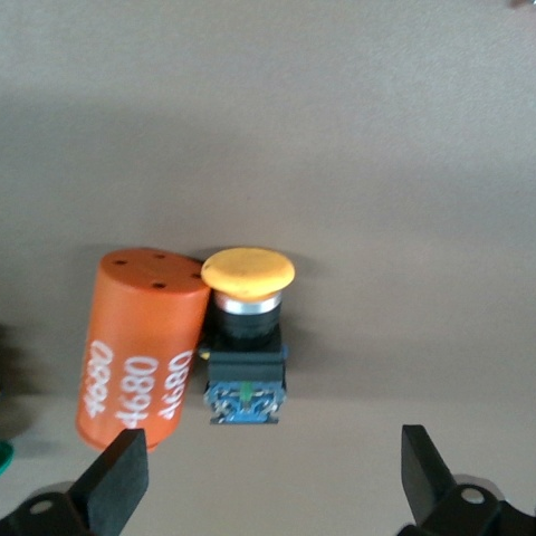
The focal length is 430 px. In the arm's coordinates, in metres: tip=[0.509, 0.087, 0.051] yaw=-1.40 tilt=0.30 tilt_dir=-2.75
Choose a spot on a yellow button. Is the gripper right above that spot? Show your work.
Yellow button: pixel (246, 335)
Going straight down, the gripper lands at: (275, 383)
Gap right in the picture ≈ -0.012 m
Gap up in the picture ≈ 0.024 m
Picture right, in the arm's axes = (cos(yaw), sin(yaw)) = (cos(-1.40), sin(-1.40)) = (0.170, -0.985)
Picture up, in the arm's axes = (-sin(yaw), cos(yaw)) = (0.985, 0.170)
Move = gap right × picture right + gap up × picture up = -0.012 × (0.170, -0.985) + 0.024 × (0.985, 0.170) = (0.022, 0.016) m
Target = tip + move = (0.509, 0.087) + (0.022, 0.016) = (0.531, 0.103) m
Distance to move = √(0.022² + 0.016²) = 0.027 m
Lined up (within 0.02 m)? 0.027 ≥ 0.02, so no
